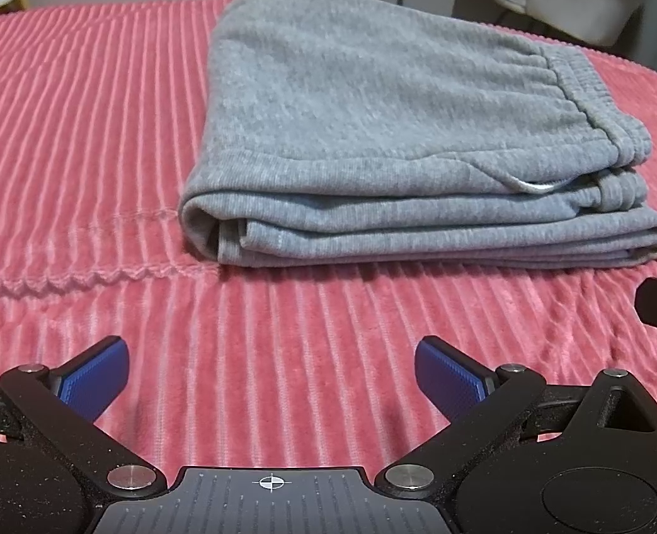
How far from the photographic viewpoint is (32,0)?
132.8cm

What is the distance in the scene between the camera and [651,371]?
8.99 inches

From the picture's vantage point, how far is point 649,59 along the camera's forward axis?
1228mm

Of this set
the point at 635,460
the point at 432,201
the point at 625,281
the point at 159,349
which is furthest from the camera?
the point at 625,281

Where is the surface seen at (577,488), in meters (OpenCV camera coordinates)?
(0.039, 0.034, 0.059)

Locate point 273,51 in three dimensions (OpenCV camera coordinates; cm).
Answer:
(-3.5, -14.5, 29.4)

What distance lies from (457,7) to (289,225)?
1.55 m

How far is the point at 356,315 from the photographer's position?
0.747 feet

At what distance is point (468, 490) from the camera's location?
0.06 meters

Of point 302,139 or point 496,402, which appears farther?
point 302,139

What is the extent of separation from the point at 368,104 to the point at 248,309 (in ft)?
0.50

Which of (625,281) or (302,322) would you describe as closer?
(302,322)

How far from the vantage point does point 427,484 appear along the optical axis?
65 millimetres

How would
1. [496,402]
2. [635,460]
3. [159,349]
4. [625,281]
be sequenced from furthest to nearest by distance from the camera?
[625,281] → [159,349] → [496,402] → [635,460]

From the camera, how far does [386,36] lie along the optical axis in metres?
0.33

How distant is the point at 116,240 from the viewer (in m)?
0.22

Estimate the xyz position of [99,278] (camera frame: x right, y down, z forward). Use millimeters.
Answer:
(-108, 7, 205)

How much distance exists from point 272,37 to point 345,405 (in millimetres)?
244

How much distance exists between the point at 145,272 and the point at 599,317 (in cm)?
25.9

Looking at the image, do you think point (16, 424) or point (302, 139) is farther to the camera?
point (302, 139)

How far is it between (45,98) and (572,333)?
408 millimetres

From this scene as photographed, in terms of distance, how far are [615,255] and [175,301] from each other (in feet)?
0.91

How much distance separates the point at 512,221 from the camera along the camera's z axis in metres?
0.25
